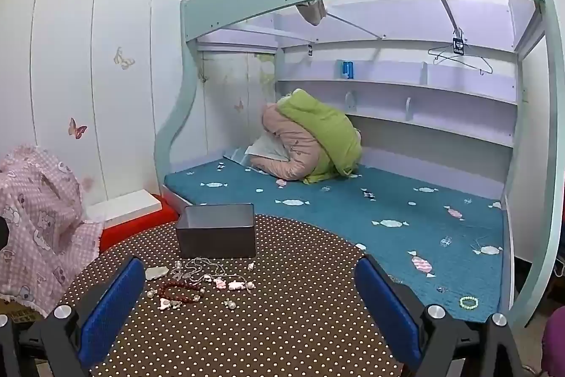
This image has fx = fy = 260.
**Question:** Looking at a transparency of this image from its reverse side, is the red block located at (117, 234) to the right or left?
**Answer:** Right.

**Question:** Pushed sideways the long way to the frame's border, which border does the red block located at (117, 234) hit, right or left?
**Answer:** Right.

